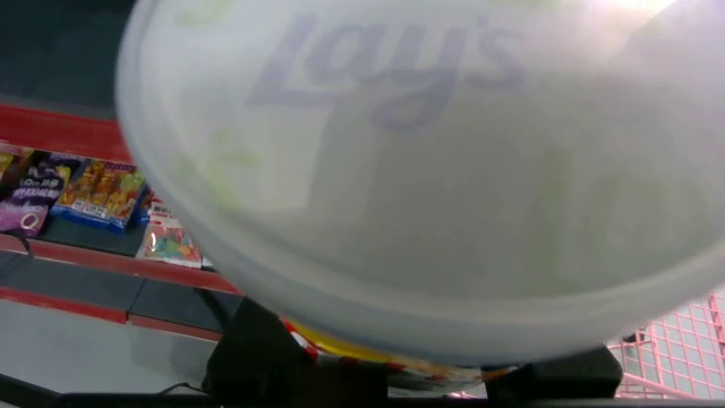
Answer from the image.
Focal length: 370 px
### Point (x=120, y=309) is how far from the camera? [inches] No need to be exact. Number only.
42

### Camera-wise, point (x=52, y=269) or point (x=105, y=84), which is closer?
point (x=105, y=84)

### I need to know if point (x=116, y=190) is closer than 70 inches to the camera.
Yes

